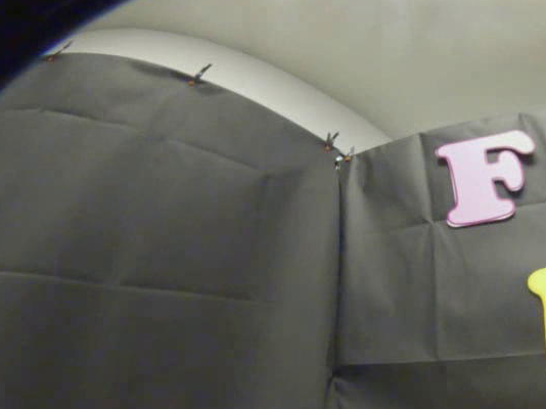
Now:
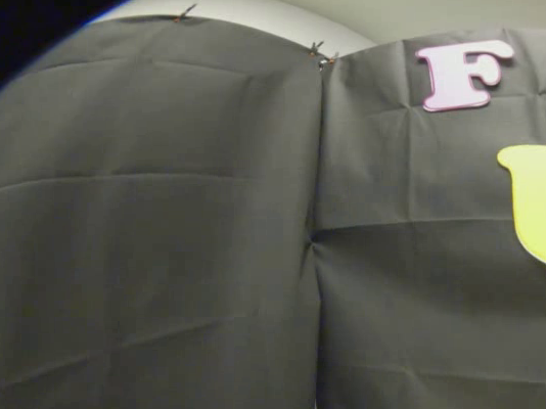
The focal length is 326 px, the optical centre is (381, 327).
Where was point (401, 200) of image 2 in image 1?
[428, 335]
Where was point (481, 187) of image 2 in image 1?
[511, 318]
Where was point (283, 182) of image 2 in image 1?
[304, 307]
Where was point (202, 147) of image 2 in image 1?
[220, 265]
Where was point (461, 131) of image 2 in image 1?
[488, 250]
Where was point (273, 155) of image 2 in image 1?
[293, 277]
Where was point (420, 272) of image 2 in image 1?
out of view
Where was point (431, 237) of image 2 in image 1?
[462, 373]
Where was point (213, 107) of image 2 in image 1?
[231, 218]
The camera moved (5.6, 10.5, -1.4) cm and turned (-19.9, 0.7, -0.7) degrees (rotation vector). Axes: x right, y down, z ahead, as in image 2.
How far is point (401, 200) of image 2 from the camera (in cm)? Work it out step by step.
Match in image 1: (428, 335)
Lens distortion: too large to triangulate
Depth ≈ 74.5 cm
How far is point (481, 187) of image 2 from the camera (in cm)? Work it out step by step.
Match in image 1: (511, 318)
Lens distortion: too large to triangulate
Depth ≈ 64.9 cm
